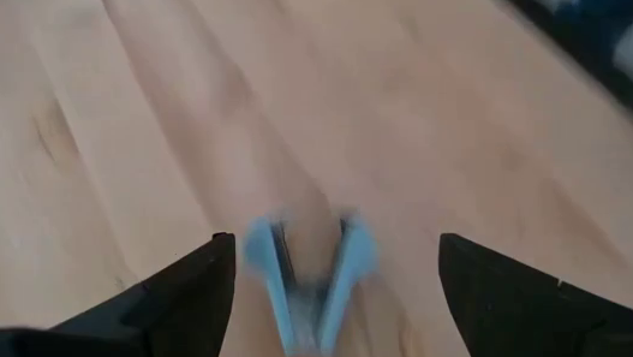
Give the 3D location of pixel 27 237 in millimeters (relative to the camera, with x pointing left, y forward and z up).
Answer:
(136, 177, -28)

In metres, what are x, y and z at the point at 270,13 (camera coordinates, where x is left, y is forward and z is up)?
(0.027, 0.225, 0.095)

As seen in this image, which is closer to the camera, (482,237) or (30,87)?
(482,237)

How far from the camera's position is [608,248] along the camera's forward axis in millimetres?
168

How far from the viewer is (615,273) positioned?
16.4 cm

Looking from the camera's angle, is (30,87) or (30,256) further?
(30,87)

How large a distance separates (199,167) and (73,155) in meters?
0.07

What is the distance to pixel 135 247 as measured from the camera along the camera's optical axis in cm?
17.4

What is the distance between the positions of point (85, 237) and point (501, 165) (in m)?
0.20

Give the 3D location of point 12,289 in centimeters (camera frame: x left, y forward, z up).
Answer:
(13.6, 16.7, -4.9)

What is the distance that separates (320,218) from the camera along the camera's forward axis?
0.580 ft

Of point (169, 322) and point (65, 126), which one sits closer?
point (169, 322)

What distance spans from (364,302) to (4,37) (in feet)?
0.83

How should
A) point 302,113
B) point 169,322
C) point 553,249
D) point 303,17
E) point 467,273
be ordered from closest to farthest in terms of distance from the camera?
point 169,322, point 467,273, point 553,249, point 302,113, point 303,17

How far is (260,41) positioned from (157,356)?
189mm

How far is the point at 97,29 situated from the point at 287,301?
0.19 m

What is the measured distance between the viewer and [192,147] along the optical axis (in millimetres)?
193

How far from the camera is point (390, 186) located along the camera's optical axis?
0.18m

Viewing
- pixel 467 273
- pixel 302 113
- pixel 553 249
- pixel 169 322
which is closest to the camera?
pixel 169 322

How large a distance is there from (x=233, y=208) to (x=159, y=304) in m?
0.12

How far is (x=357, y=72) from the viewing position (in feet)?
0.68

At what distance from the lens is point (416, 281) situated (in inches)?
6.49

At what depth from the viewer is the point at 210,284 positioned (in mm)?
82
